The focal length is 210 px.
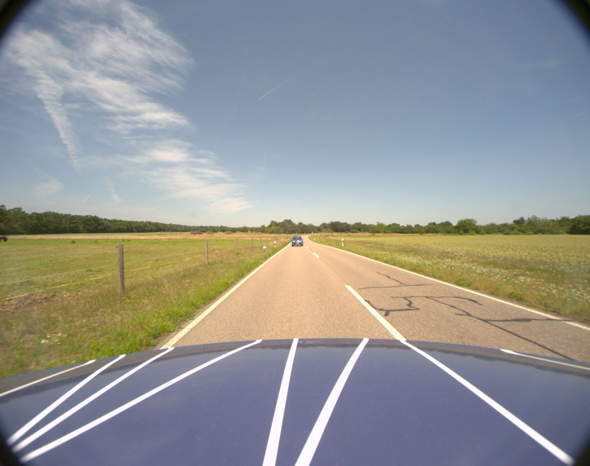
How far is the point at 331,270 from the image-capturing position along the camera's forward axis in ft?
31.4

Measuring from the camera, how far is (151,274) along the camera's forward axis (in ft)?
29.8

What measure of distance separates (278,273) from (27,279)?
363 inches

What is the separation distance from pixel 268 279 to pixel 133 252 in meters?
16.6

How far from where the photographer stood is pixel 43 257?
15596mm

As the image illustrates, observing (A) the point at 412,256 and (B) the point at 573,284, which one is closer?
(B) the point at 573,284

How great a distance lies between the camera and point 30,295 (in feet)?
20.4

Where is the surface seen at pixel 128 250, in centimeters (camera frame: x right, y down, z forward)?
(-1626, 148, 2013)

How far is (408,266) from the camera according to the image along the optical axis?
31.2 ft

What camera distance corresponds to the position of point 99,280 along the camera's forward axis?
317 inches

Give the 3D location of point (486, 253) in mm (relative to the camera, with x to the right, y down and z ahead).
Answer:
(13316, 1246, 14517)

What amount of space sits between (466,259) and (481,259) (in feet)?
4.70

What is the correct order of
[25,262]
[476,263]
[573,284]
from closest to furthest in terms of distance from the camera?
1. [573,284]
2. [476,263]
3. [25,262]

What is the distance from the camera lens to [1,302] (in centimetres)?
568

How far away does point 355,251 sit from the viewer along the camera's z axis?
17537mm

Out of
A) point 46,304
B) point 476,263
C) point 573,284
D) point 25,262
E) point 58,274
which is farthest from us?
point 25,262

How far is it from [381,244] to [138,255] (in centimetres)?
2732

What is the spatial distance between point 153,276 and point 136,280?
741 mm

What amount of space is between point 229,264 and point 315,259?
5723 millimetres

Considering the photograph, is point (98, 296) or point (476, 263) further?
point (476, 263)

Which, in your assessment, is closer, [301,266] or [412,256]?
[301,266]

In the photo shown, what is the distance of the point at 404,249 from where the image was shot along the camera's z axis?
813 inches

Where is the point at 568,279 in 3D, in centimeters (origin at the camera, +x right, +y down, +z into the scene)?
(1029, 169, 783)
